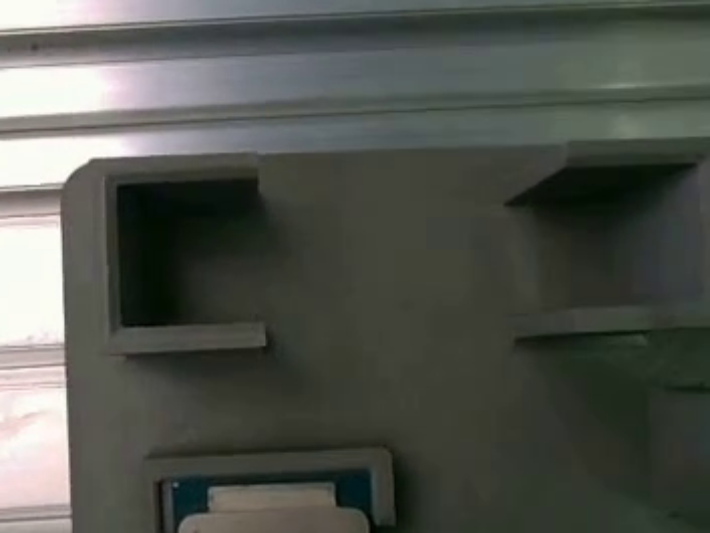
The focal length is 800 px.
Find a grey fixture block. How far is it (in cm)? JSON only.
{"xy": [624, 248], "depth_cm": 19.0}
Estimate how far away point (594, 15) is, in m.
0.205
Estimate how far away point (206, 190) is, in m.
0.165
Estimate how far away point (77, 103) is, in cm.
20.1
